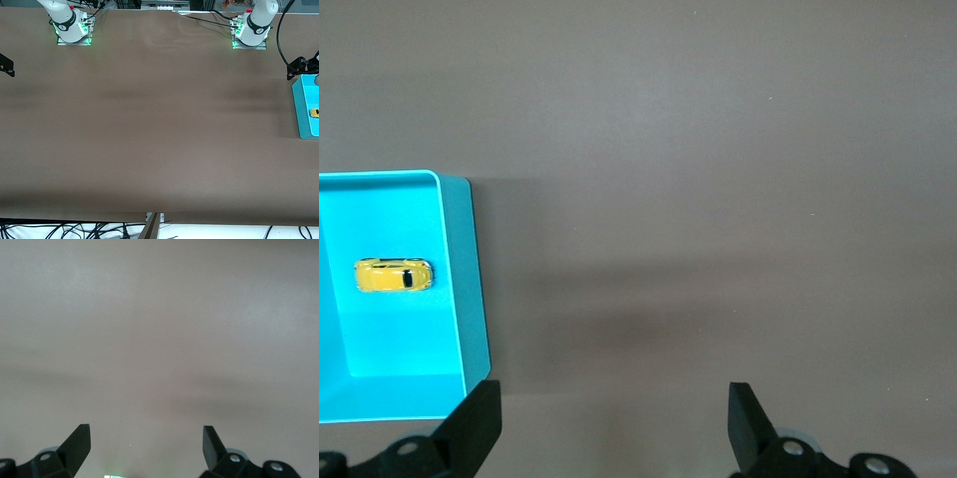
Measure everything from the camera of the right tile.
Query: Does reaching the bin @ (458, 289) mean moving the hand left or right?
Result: Left, I think.
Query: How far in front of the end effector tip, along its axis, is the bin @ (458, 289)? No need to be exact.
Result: 33 centimeters or so.
